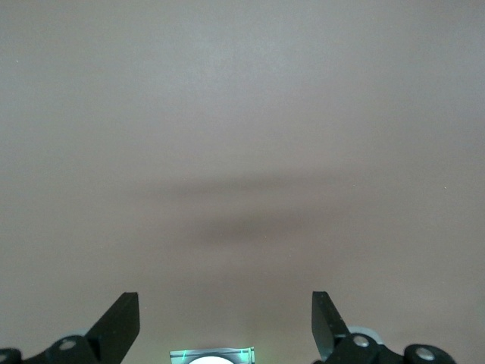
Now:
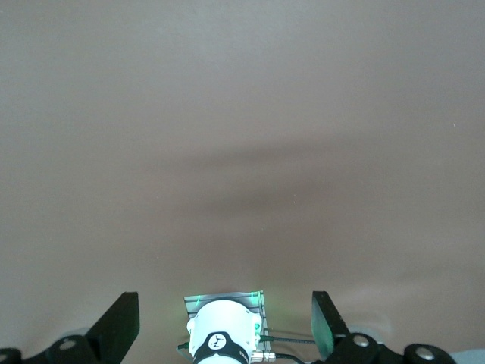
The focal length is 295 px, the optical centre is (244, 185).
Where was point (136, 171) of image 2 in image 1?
[132, 217]
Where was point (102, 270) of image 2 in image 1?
[85, 319]
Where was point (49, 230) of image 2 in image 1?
[32, 274]
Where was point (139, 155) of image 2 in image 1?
[136, 202]
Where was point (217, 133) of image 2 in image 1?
[217, 183]
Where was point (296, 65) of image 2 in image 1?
[296, 124]
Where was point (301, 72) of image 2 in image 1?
[301, 130]
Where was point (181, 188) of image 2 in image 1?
[176, 236]
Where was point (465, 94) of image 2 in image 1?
[454, 159]
